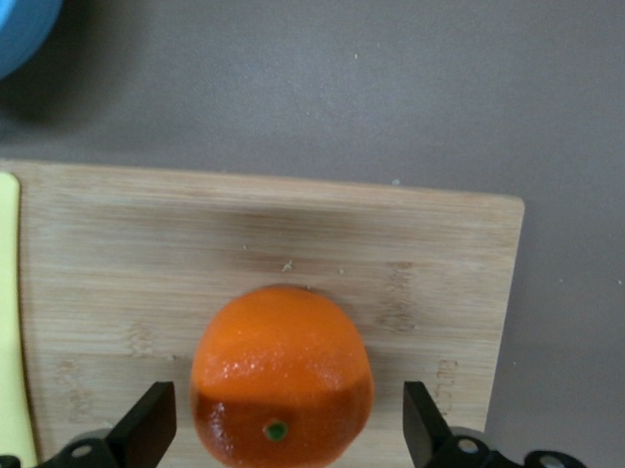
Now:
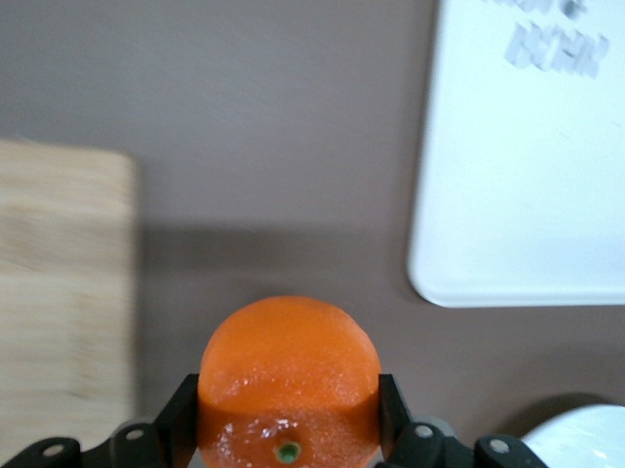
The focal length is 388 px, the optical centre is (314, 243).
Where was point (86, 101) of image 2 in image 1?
[462, 130]
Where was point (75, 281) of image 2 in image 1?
[440, 343]
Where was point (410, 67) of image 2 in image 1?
out of view
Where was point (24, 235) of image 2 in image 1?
[397, 291]
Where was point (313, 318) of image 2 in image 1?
moved
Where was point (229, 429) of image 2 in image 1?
moved
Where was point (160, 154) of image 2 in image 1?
[533, 190]
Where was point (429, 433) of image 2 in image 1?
on the gripper
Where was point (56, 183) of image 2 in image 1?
[439, 230]
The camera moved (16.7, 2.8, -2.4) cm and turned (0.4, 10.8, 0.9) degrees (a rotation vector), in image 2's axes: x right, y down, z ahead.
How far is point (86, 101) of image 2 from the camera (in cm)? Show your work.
Same point in image 1: (462, 130)
Lens distortion: small
Without the rotation = (462, 130) rotated by (-0.4, -10.8, -0.9) degrees = (381, 137)
Disparity in x = 381 - 86 = 295 px
Pixels from centre = 381 - 314 = 67 px
Depth = (focal length * move right - pixels from centre * move ahead) / disparity = (388 * 16.7 - 67 * (-2.4)) / 295 = (6479.6 - (-160.8)) / 295 = 6640.4 / 295 = 22.5 cm
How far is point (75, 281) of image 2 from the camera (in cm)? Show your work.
Same point in image 1: (440, 343)
Lens distortion: small
Without the rotation = (440, 343) rotated by (-0.4, -10.8, -0.9) degrees = (365, 340)
Disparity in x = 365 - 75 = 290 px
Pixels from centre = 365 - 314 = 51 px
Depth = (focal length * move right - pixels from centre * move ahead) / disparity = (388 * 16.7 - 51 * (-2.4)) / 290 = (6479.6 - (-122.4)) / 290 = 6602 / 290 = 22.8 cm
